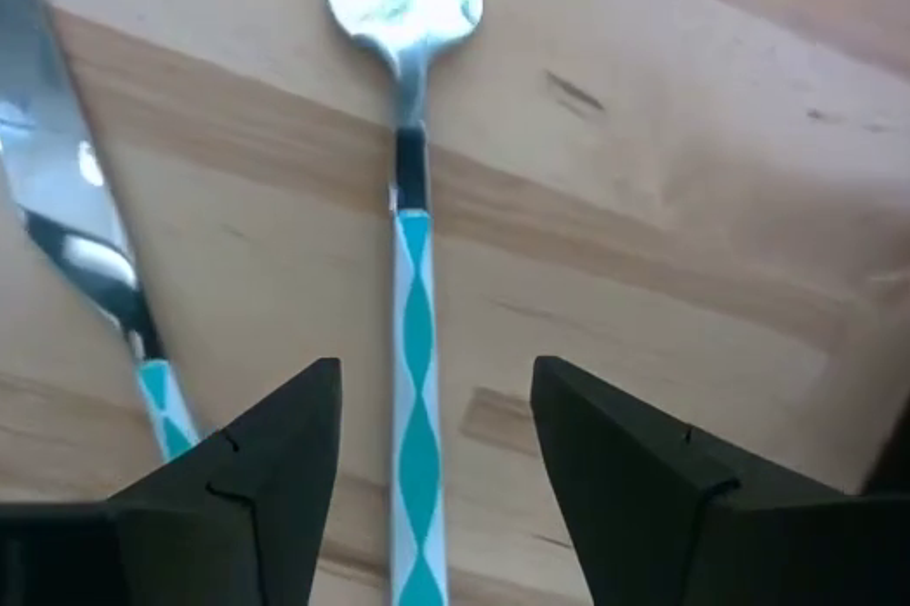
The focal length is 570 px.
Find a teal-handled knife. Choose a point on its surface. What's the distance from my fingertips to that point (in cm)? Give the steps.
Where the fingertips would meet: pixel (452, 392), depth ≈ 10.9 cm
Teal-handled knife: pixel (35, 125), depth ≈ 10.9 cm
Forward = object depth - fingertip depth = 10.9 - 10.9 = 0.0 cm
Right of the fingertips ≈ -8.1 cm
Down from the fingertips ≈ -5.2 cm
Straight-line distance = √(forward² + right² + down²) = √(0.0² + (-8.1)² + (-5.2)²) = 9.6 cm
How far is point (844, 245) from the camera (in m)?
0.122
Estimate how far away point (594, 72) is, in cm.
11.6
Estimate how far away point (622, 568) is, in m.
0.077
